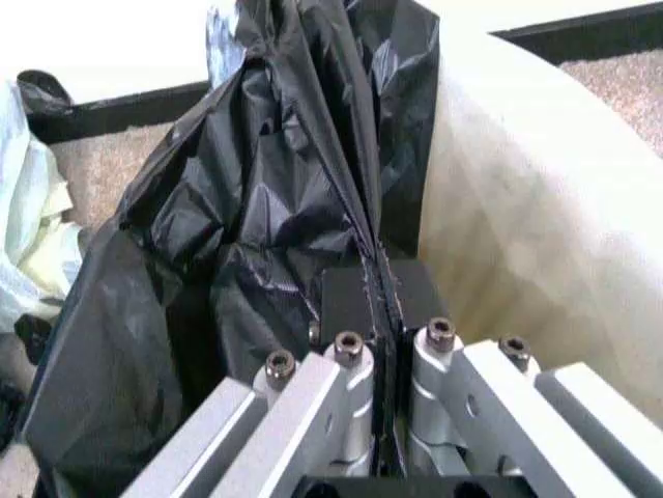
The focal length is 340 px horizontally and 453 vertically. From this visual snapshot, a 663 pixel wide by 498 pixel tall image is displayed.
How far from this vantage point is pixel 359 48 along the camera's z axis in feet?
0.509

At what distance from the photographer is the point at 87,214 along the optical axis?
21.20 inches

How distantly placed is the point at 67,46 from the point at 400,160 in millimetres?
532

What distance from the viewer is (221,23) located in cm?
17.1

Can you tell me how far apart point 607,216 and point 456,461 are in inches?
4.46

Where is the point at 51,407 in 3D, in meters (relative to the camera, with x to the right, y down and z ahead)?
(-0.102, 0.043, 0.124)

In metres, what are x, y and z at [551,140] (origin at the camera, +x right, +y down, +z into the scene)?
(0.103, -0.038, 0.152)

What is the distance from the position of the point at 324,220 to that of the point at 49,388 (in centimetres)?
11.5

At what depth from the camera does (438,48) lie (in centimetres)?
15.7

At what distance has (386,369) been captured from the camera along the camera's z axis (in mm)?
96

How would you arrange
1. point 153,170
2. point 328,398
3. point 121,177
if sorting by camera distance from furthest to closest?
1. point 121,177
2. point 153,170
3. point 328,398

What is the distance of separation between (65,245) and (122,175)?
124mm

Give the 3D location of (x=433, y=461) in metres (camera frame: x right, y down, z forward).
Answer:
(0.030, 0.043, 0.092)

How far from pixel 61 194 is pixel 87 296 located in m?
0.507

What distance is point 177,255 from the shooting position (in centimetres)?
16.2

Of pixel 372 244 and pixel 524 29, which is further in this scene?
pixel 524 29

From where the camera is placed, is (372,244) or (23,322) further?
(23,322)

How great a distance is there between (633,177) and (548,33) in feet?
1.245

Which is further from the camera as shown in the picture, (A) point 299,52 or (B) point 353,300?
(A) point 299,52

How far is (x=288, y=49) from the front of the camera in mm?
148

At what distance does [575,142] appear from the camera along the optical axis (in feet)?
0.480

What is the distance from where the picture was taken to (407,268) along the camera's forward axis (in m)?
0.115

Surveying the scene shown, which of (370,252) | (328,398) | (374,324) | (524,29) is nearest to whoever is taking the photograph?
(328,398)
